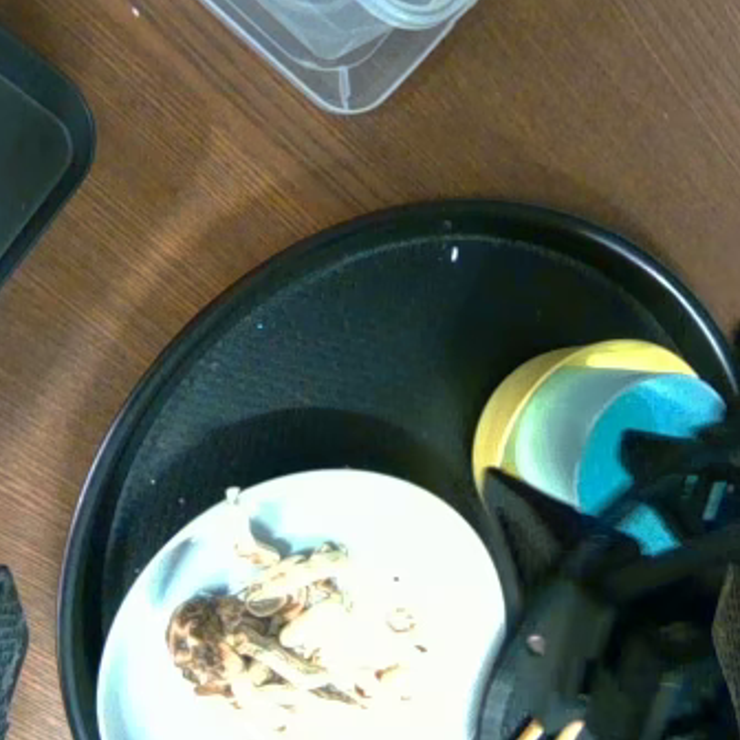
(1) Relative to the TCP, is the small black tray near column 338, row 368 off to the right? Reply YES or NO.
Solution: NO
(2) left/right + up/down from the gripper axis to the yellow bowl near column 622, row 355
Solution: The gripper should go 105 mm right and 67 mm down.
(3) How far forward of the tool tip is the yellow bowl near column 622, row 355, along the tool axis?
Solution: That'd be 208 mm.
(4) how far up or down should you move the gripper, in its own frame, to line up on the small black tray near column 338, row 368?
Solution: Move the gripper 78 mm down.
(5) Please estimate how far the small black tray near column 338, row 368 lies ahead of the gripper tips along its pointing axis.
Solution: It's 216 mm.
